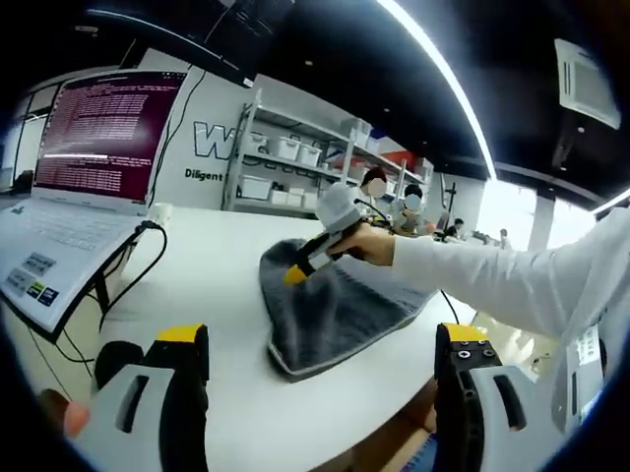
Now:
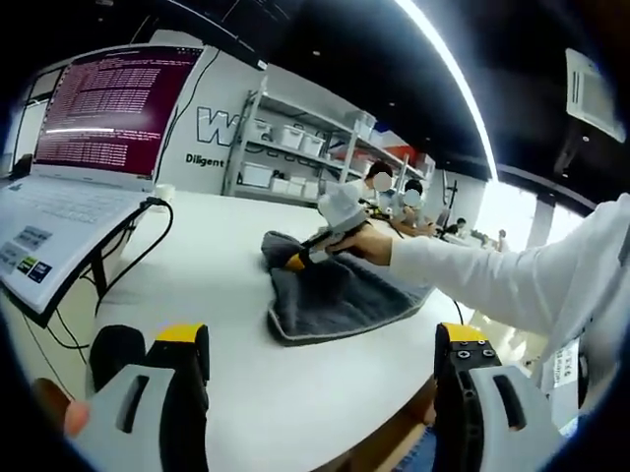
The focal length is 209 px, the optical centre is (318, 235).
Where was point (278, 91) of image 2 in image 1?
[272, 103]
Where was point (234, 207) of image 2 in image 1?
[233, 222]
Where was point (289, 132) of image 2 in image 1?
[286, 143]
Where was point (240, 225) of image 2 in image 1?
[238, 241]
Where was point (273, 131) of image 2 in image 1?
[269, 143]
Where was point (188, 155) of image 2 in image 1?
[187, 170]
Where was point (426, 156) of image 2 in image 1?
[424, 160]
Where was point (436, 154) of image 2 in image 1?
[434, 158]
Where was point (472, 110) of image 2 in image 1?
[466, 111]
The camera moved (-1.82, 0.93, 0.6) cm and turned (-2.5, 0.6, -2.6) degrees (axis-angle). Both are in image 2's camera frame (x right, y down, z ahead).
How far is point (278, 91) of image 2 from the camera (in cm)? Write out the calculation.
Same point in image 1: (272, 103)
Lens distortion: too large to triangulate
Depth ≈ 249.5 cm
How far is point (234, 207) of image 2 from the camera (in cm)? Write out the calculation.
Same point in image 1: (233, 222)
Lens distortion: too large to triangulate
Depth ≈ 87.3 cm
